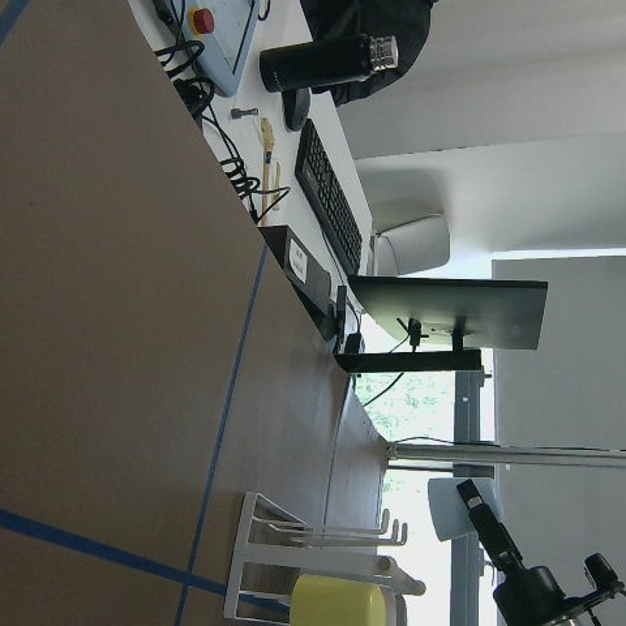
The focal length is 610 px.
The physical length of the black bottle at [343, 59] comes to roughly 22.7 cm.
